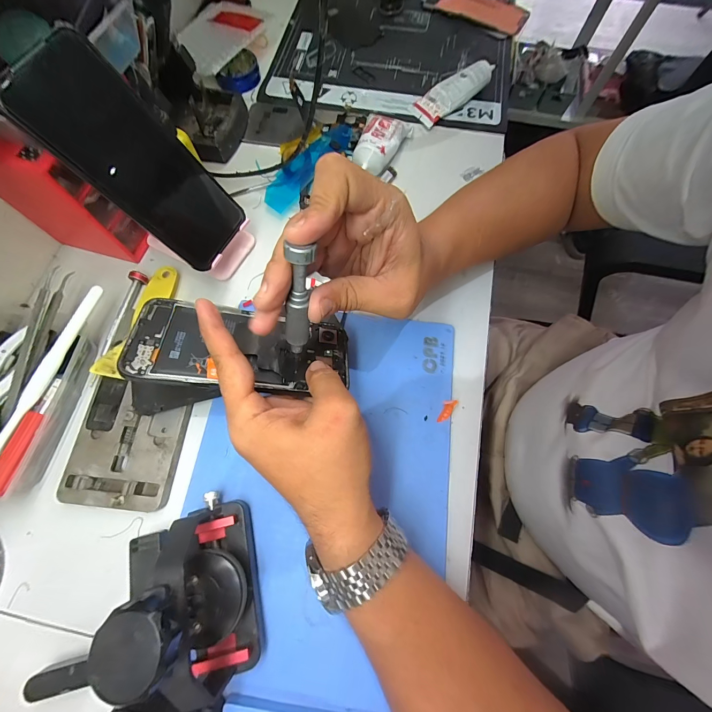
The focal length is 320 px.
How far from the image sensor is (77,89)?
0.222 m

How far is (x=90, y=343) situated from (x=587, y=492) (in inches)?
18.96

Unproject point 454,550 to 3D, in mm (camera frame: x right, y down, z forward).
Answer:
(83, 164, 270)

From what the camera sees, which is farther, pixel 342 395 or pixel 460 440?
pixel 460 440

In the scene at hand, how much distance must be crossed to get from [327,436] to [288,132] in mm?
419

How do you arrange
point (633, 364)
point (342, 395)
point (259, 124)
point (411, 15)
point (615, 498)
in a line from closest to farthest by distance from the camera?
point (342, 395) < point (615, 498) < point (633, 364) < point (259, 124) < point (411, 15)

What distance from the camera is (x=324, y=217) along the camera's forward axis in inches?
6.45

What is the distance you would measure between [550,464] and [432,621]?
0.217 metres

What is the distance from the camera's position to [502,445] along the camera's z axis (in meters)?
0.424

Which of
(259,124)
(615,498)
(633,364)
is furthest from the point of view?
(259,124)

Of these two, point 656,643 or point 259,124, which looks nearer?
point 656,643

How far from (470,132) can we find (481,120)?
0.027m

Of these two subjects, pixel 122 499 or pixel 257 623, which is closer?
pixel 257 623

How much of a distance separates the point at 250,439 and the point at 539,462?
317 millimetres

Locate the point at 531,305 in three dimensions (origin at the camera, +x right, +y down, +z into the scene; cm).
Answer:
(70.7, -20.2, 129.5)

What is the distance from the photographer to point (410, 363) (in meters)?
0.314

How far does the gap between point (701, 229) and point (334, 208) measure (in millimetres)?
293

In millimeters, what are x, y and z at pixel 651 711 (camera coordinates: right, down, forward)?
(294, 353, 319)

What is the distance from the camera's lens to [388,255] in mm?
207

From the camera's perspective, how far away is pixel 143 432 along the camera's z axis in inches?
11.21

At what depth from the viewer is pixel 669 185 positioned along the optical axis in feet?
0.815

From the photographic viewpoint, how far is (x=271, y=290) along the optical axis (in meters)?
0.173

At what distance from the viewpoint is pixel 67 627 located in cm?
25.0
